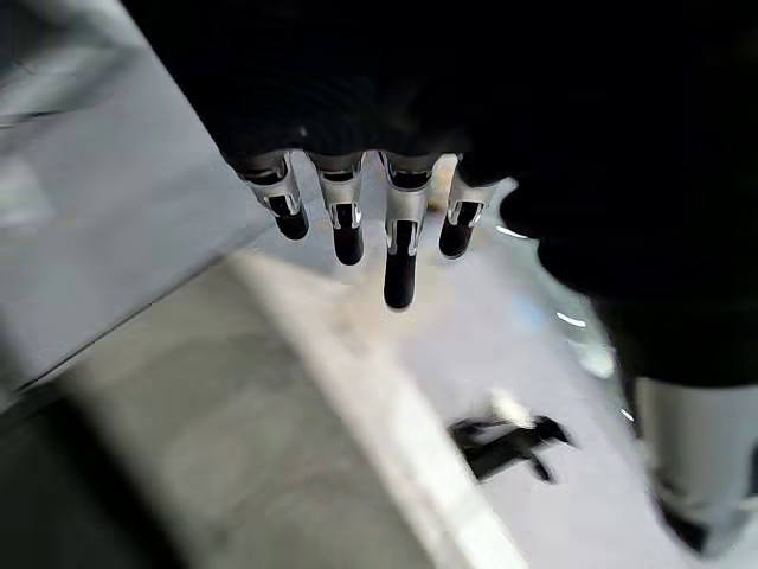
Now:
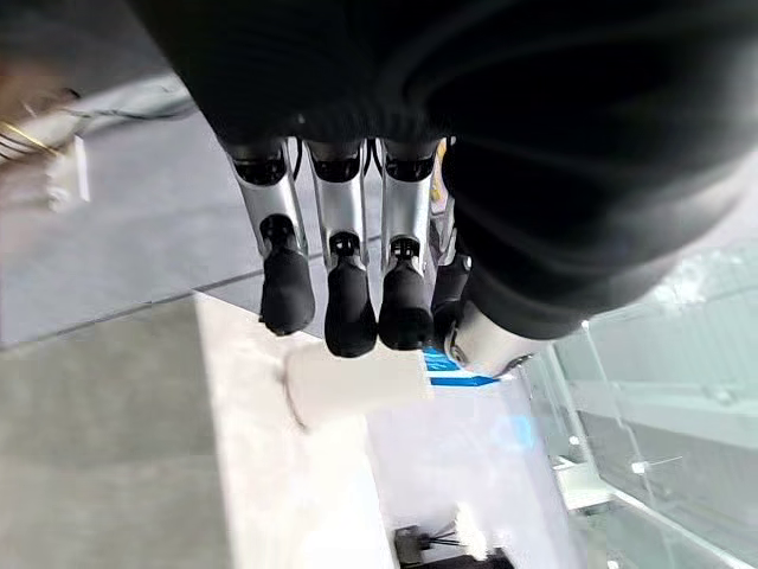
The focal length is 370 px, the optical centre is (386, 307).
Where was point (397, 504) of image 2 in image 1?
[443, 407]
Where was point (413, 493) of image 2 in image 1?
[454, 394]
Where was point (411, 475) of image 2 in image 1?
[448, 381]
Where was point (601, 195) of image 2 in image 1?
on the gripper
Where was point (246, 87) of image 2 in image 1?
on the gripper
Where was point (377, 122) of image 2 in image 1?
on the gripper
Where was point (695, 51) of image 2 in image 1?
on the gripper
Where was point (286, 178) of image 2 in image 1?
on the gripper
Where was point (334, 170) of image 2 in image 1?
on the gripper
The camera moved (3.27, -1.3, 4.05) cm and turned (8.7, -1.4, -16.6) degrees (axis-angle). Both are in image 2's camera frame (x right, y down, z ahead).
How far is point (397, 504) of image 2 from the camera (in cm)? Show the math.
In image 1: (443, 407)
Lens distortion: small
With the camera's turn undone = (443, 407) rotated by (-8.7, 1.4, 16.6) degrees = (414, 485)
Disparity in y = 485 − 504 = -19 px
Pixels from centre = 485 − 307 = 178 px
Depth = (focal length × move down − pixels from centre × move ahead) ÷ disparity = (370 × (-1.3) − 178 × 4.05) ÷ (-19) = (-481 − 720.9) ÷ (-19) = -1201.9 ÷ (-19) = 63.3 cm
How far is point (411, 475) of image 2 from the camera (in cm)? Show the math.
In image 1: (448, 381)
Lens distortion: small
With the camera's turn undone = (448, 381) rotated by (-8.7, 1.4, 16.6) degrees = (427, 458)
Disparity in y = 458 − 475 = -17 px
Pixels from centre = 458 − 307 = 151 px
Depth = (focal length × move down − pixels from centre × move ahead) ÷ disparity = (370 × (-1.3) − 151 × 4.05) ÷ (-17) = (-481 − 611.55) ÷ (-17) = -1092.55 ÷ (-17) = 64.3 cm
